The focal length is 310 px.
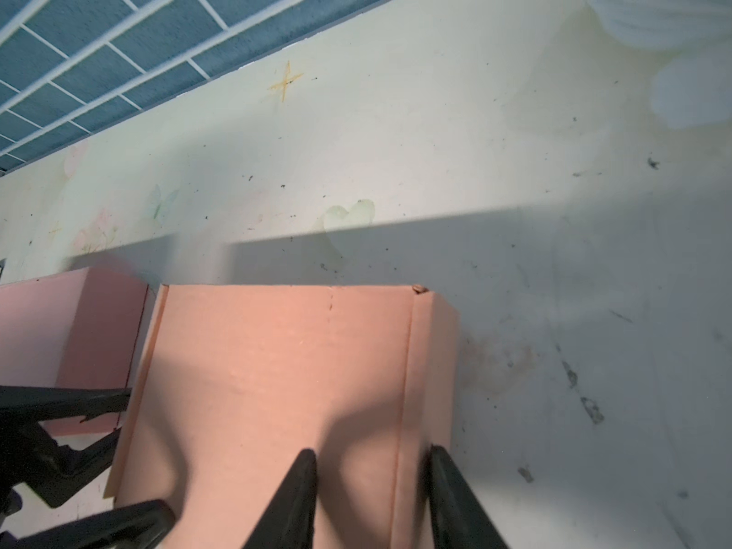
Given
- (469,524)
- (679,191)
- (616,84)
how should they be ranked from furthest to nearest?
1. (616,84)
2. (679,191)
3. (469,524)

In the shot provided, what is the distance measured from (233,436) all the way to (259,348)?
3.1 cm

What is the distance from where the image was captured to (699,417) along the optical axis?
9.8 centimetres

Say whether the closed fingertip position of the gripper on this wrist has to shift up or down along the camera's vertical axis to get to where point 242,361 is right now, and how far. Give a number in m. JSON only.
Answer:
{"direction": "up", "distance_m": 0.021}

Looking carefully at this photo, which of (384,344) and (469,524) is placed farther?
(384,344)

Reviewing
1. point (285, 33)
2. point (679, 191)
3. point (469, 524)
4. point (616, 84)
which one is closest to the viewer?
point (469, 524)

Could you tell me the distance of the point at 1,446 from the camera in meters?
0.142

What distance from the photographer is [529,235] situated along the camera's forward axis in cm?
13.6

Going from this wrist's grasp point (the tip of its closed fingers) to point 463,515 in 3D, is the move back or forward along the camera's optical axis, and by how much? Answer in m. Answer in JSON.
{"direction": "back", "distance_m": 0.027}

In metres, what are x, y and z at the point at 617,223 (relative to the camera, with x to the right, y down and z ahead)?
(0.100, -0.019, 0.123)

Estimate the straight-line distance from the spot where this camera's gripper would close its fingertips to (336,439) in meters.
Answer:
0.011

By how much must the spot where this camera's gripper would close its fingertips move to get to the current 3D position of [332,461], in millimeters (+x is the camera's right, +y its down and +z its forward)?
(-10, 0, 1)

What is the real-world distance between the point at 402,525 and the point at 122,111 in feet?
1.700

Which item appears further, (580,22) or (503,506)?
(580,22)

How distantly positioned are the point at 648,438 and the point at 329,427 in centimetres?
10.7

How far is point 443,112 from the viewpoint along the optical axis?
0.173 metres

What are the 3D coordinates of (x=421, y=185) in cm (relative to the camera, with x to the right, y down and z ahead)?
(3.0, -4.3, 16.6)

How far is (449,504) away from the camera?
6.9cm

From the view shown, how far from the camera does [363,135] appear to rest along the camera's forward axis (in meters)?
0.195

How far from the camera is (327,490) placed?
3.61 inches

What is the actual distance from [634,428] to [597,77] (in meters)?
0.139

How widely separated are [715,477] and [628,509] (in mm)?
26

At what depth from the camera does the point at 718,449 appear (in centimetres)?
9.4

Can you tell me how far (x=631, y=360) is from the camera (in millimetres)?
109

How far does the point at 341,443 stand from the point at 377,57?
0.215m

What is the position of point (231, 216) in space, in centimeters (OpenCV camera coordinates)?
(-9.8, -3.9, 22.8)

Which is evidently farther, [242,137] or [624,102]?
[242,137]
